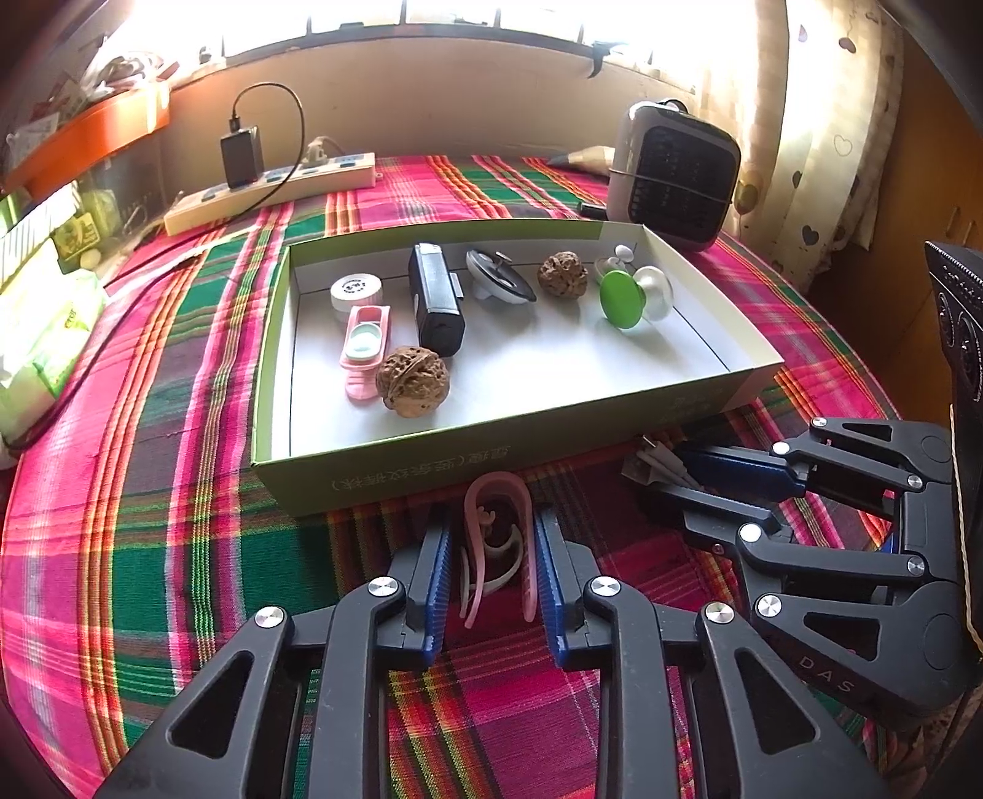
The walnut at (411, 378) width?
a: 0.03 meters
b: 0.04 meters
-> a
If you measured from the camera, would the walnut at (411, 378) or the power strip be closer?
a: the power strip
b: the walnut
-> b
